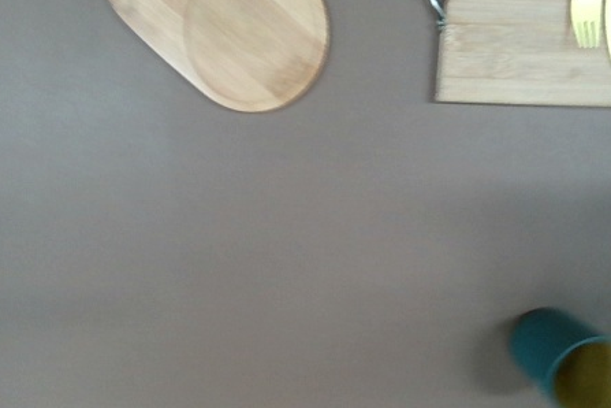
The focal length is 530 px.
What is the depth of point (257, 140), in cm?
51.1
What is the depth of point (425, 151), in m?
0.514
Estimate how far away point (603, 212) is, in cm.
52.9
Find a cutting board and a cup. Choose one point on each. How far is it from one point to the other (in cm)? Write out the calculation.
Cutting board: pixel (234, 17), depth ≈ 47.5 cm
Cup: pixel (580, 366), depth ≈ 52.3 cm
Gap across the image ≈ 46.6 cm
Depth gap = 52.3 − 47.5 = 4.8 cm
Distance = √(gap across the image² + depth gap²) = √(46.6² + 4.8²) = 46.8 cm
